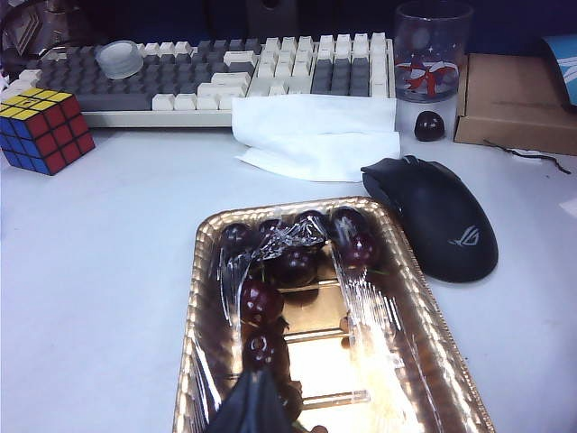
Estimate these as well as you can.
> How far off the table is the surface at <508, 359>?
0.0 cm.
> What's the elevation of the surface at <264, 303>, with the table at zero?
2.2 cm.
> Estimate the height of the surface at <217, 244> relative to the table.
1.8 cm.
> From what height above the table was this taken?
20.9 cm.
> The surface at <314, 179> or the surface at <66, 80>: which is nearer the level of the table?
The surface at <314, 179>.
